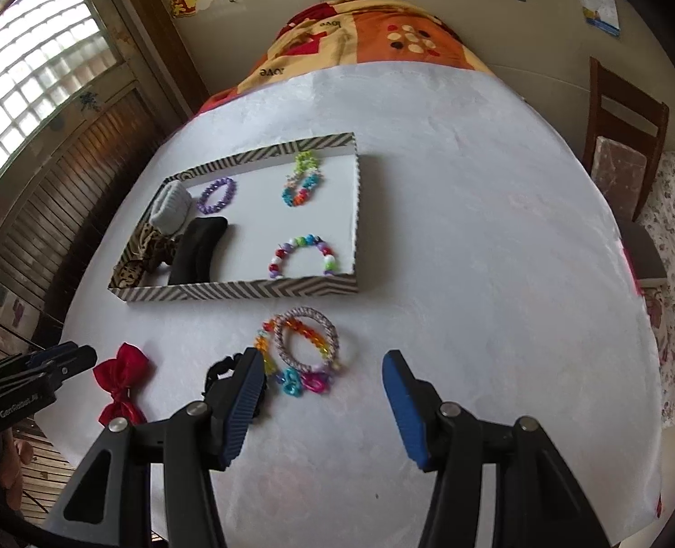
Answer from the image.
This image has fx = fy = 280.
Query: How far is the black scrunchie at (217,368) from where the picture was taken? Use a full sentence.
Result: Seen from the camera, the black scrunchie at (217,368) lies at a depth of 21.4 centimeters.
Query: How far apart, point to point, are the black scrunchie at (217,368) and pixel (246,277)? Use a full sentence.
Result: Measured in 3D, the distance from the black scrunchie at (217,368) to pixel (246,277) is 10.3 centimeters.
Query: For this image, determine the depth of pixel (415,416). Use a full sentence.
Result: In camera coordinates, pixel (415,416) has a depth of 7.5 centimeters.
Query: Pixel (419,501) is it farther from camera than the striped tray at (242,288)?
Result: no
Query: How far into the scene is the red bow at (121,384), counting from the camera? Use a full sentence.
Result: The red bow at (121,384) is at a depth of 21.8 centimeters.
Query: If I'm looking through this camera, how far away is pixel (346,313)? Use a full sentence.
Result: Pixel (346,313) has a depth from the camera of 24.0 centimeters.
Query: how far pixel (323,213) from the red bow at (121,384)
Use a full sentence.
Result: The direct distance between pixel (323,213) and the red bow at (121,384) works out to 30.3 centimeters.
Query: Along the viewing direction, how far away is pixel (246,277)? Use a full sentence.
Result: From the lens, pixel (246,277) is about 28.1 centimeters away.
